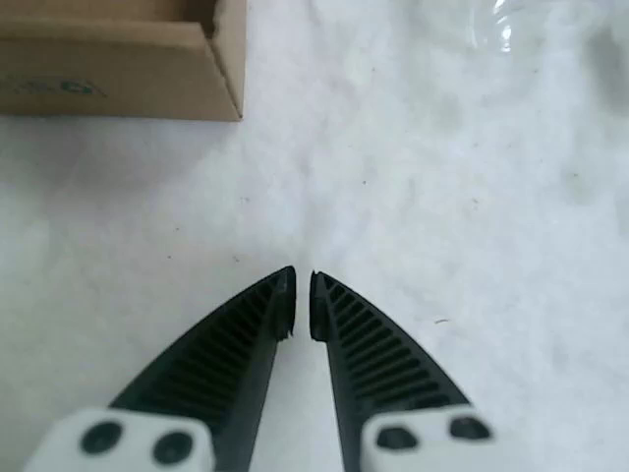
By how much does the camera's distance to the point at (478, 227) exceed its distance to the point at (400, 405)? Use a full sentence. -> The distance from the camera to the point at (478, 227) exceeds that to the point at (400, 405) by 7cm.
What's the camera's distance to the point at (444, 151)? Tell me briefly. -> The camera is separated from the point at (444, 151) by 16cm.
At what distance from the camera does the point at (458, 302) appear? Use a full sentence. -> The distance between the lens and the point at (458, 302) is 15cm.
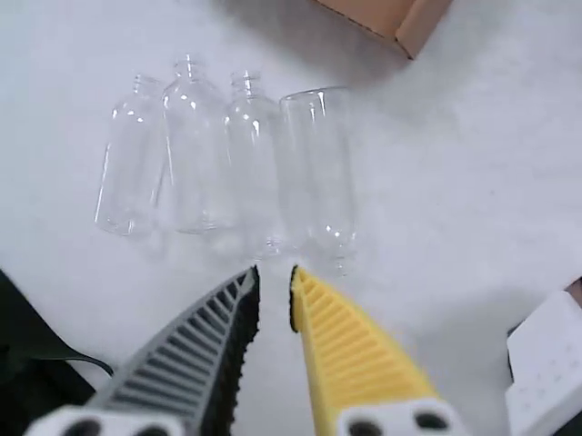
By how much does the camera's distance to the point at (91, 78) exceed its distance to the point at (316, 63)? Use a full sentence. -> The distance from the camera to the point at (91, 78) exceeds that to the point at (316, 63) by 7cm.
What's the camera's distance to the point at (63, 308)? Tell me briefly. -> The camera is separated from the point at (63, 308) by 37cm.
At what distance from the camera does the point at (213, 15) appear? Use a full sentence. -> The distance between the lens and the point at (213, 15) is 28cm.
